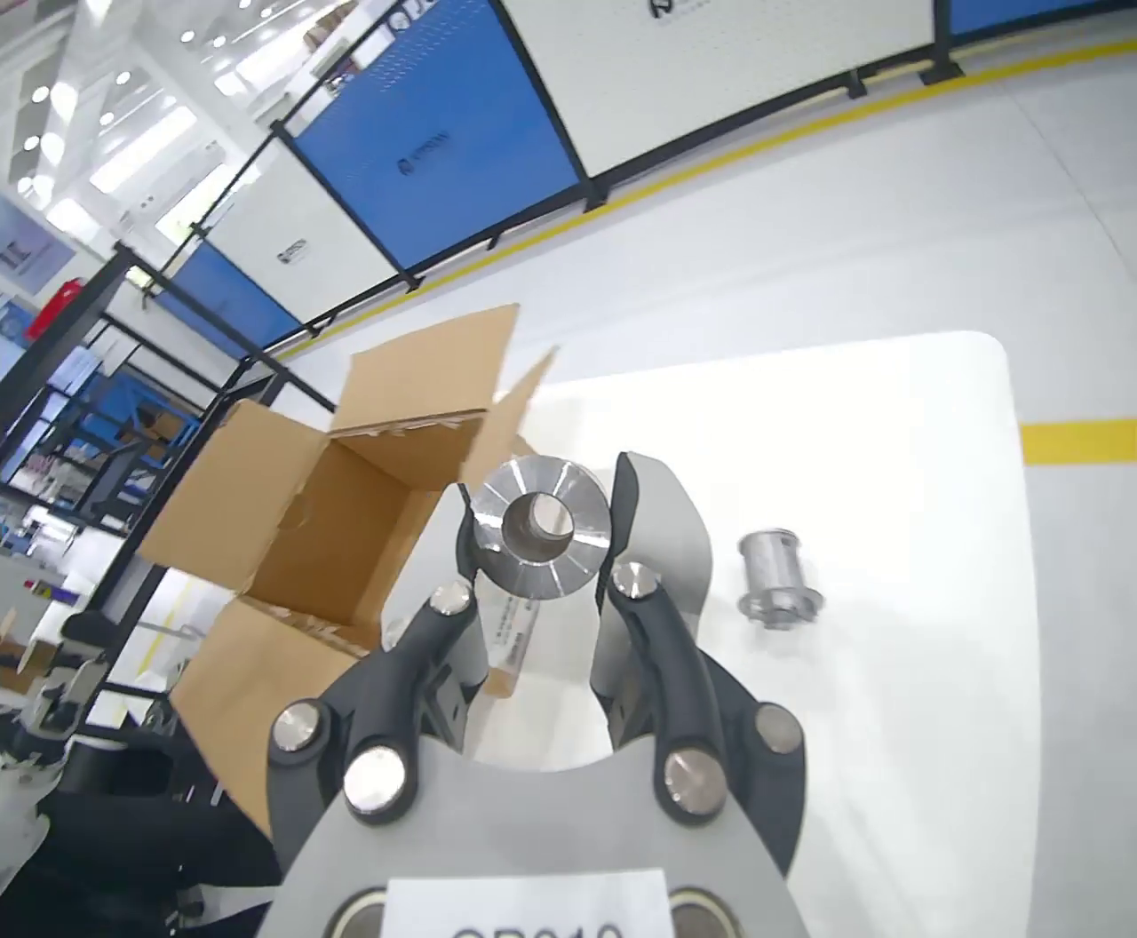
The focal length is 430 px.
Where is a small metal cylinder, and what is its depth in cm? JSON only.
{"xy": [779, 600], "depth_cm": 30.2}
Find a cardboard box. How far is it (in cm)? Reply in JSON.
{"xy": [309, 522], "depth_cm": 54.5}
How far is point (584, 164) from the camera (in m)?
2.187
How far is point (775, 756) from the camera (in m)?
0.064
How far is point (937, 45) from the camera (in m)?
1.345
